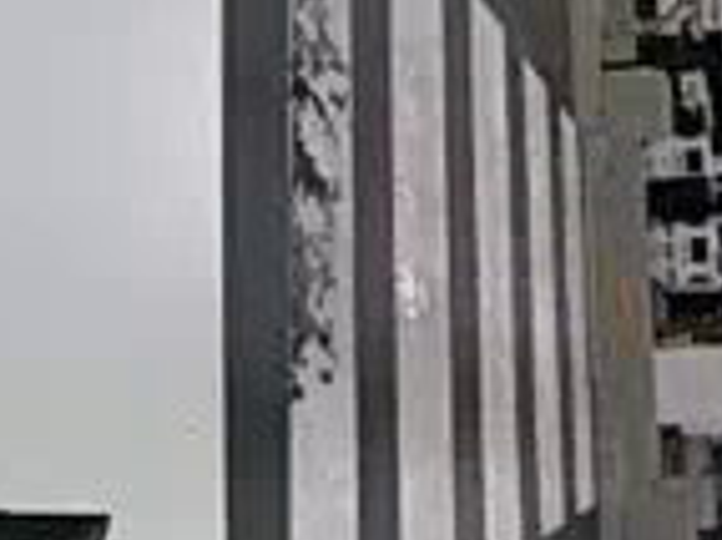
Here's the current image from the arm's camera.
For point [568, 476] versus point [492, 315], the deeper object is point [568, 476].
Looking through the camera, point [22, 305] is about 0.50 m away.
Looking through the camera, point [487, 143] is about 4.36 m away.
